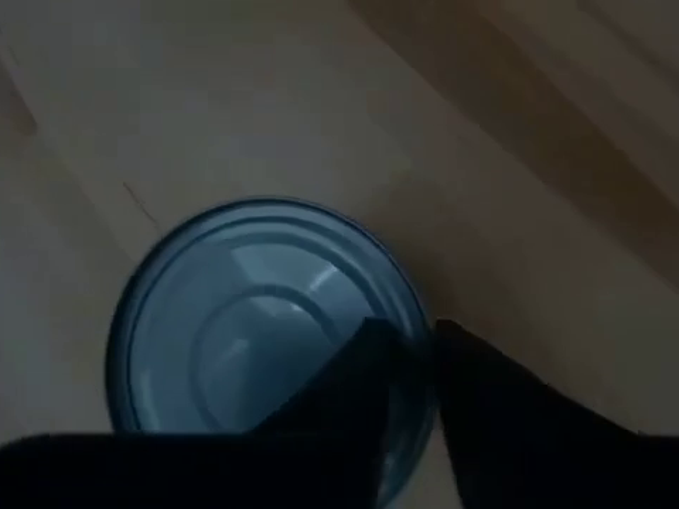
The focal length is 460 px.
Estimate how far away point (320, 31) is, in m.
0.141
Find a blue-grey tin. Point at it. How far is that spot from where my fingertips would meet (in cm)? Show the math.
Where the fingertips would meet: pixel (413, 335), depth ≈ 10.9 cm
Blue-grey tin: pixel (258, 287), depth ≈ 10.6 cm
Forward = object depth − fingertip depth = 10.6 − 10.9 = -0.3 cm
Right of the fingertips ≈ -3.6 cm
Down from the fingertips ≈ -1.1 cm
Straight-line distance = √(forward² + right² + down²) = √((-0.3)² + (-3.6)² + (-1.1)²) = 3.8 cm
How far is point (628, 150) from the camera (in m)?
0.123
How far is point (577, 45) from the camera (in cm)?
12.7
